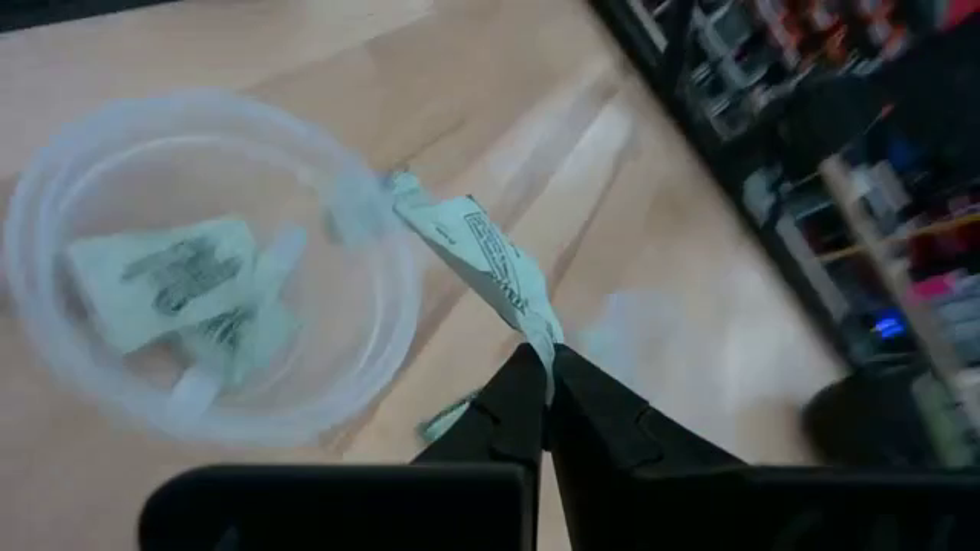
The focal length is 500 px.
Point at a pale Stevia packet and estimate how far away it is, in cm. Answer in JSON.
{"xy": [164, 277], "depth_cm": 15.8}
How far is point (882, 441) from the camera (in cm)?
45.6
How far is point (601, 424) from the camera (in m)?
0.07
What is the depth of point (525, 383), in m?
0.08
